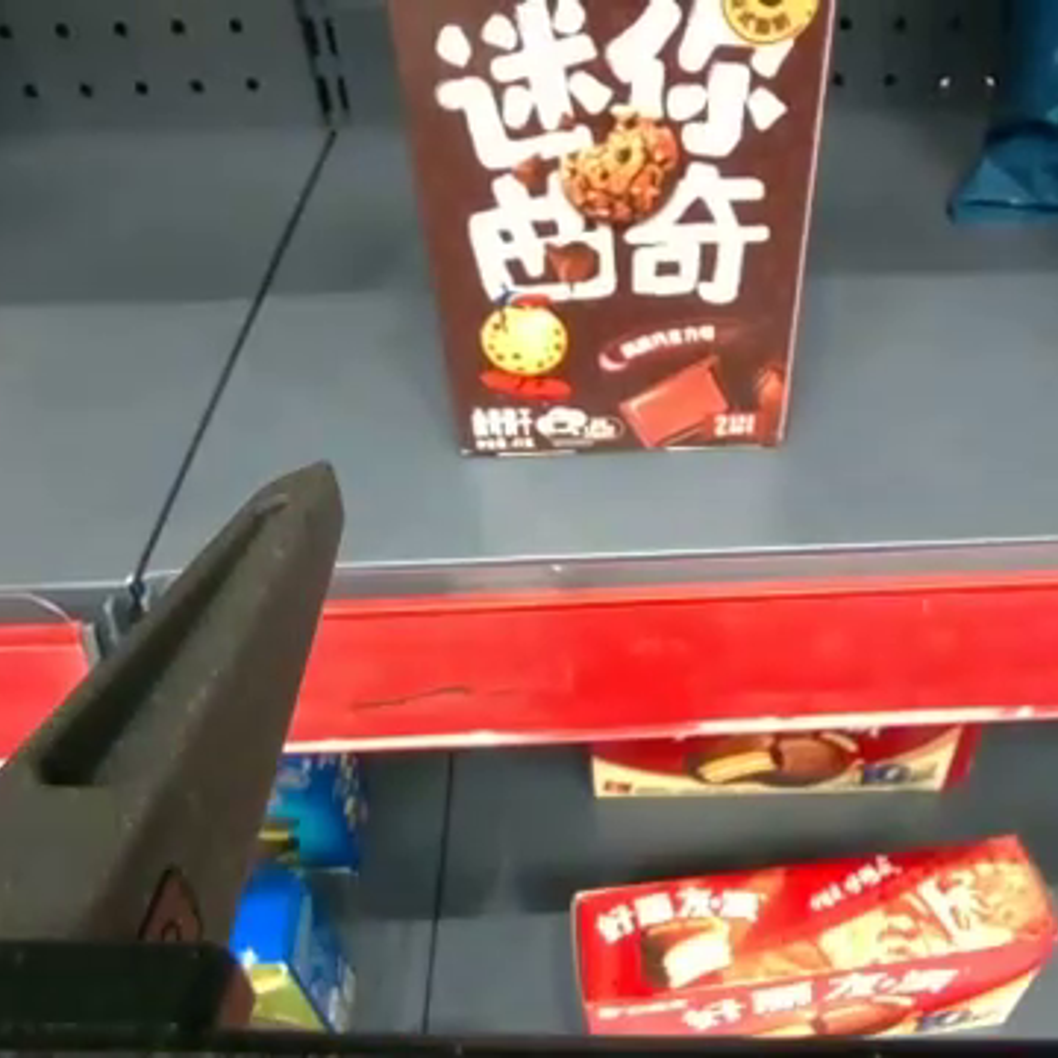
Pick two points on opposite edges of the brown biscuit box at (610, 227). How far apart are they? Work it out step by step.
Physical size ≈ 9.6 cm
Edges: (424, 227), (803, 227)
Size in the image = 803 - 424 = 379 px
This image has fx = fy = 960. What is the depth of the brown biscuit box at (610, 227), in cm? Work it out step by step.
Distance from the camera = focal length * physical size / size in the image = 960 * 9.6 / 379 = 24.3 cm
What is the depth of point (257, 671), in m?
0.098
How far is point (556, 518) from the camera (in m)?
0.260
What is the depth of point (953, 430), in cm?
28.8
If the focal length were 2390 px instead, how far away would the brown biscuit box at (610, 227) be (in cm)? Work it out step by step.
Distance from the camera = focal length * physical size / size in the image = 2390 * 9.6 / 379 = 60.5 cm
